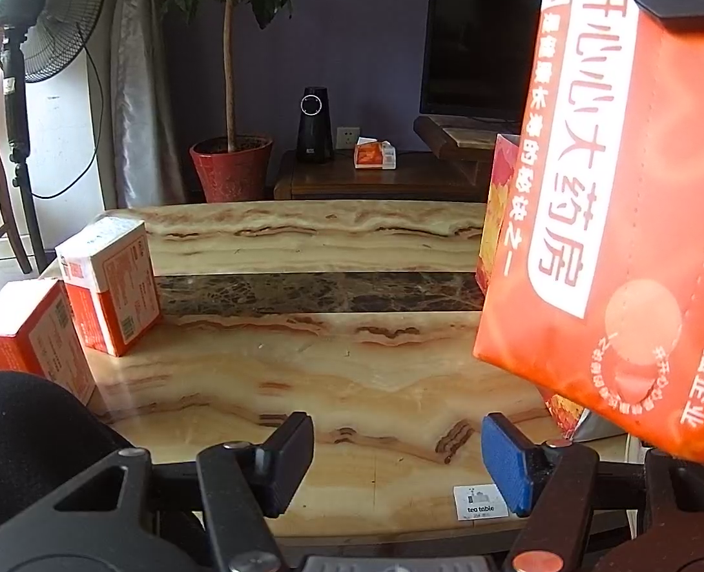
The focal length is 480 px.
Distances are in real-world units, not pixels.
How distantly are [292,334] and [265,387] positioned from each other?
9.4cm

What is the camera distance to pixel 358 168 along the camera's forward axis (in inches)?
61.52

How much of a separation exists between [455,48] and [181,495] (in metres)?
1.530

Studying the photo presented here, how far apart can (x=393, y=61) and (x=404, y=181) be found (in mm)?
536

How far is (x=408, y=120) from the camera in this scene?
1767 millimetres

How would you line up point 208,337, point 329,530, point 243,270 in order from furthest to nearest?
point 243,270, point 208,337, point 329,530

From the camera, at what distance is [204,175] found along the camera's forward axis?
141.3 cm

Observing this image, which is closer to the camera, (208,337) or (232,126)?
(208,337)

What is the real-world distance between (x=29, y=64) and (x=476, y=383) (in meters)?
1.372

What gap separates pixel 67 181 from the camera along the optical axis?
52.04 inches

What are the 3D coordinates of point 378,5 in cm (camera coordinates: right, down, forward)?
(7.4, -101.4, 151.7)

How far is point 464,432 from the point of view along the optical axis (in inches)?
16.94

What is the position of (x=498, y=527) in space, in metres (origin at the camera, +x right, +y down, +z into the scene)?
(0.115, 0.193, 0.336)

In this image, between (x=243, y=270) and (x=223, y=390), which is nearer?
(x=223, y=390)

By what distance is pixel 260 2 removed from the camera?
1.106 meters

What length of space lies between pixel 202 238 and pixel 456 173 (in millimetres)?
994

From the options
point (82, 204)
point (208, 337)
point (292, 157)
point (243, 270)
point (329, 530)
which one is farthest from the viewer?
point (292, 157)

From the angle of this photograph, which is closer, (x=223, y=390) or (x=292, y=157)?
(x=223, y=390)

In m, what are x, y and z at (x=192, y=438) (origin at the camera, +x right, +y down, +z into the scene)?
(-0.153, 0.140, 0.420)

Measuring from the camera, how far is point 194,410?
45.2 centimetres

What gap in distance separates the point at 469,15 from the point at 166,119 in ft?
3.301

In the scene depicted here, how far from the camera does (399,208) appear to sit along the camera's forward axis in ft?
3.003

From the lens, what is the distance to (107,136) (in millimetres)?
1347
